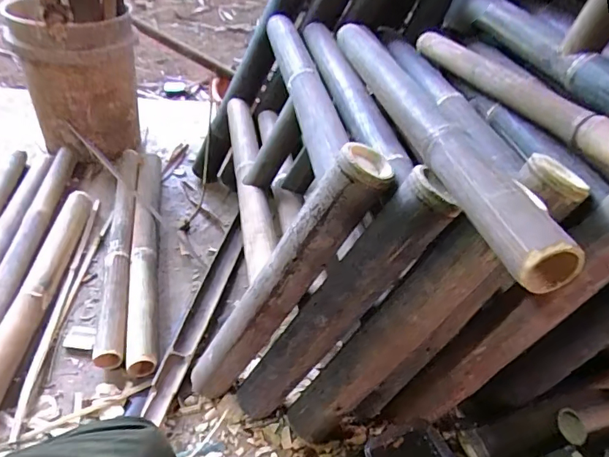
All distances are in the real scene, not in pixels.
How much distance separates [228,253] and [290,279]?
1.366 ft

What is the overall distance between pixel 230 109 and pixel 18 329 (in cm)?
62.1

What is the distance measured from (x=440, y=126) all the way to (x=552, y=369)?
0.433 meters

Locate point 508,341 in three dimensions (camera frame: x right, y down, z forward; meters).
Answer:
(0.273, 0.151, 0.636)

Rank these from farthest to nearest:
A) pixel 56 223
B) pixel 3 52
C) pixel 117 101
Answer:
pixel 3 52 → pixel 117 101 → pixel 56 223

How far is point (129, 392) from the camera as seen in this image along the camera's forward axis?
0.790 m

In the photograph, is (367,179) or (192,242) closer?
(367,179)

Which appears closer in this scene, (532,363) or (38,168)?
(532,363)

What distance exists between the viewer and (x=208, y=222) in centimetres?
112.0

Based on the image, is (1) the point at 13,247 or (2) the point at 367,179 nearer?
(2) the point at 367,179

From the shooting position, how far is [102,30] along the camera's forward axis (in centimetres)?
96.4

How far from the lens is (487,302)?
65.8 cm

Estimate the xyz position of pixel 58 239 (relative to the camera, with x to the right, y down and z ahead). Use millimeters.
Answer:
(-507, 23, 979)

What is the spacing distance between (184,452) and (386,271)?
0.436 metres

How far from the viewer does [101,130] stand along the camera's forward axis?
1210 millimetres

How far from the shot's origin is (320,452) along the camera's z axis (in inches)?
29.79

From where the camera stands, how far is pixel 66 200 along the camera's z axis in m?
1.060

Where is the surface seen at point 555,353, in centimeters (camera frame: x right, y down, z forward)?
(37.0, 18.4, 70.1)

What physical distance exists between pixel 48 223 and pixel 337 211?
0.729 meters

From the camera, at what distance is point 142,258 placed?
3.164 ft

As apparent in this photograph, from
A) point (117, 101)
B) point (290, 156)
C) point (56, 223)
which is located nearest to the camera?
point (290, 156)

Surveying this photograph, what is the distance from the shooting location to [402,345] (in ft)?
2.057

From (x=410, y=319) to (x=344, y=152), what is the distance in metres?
0.226
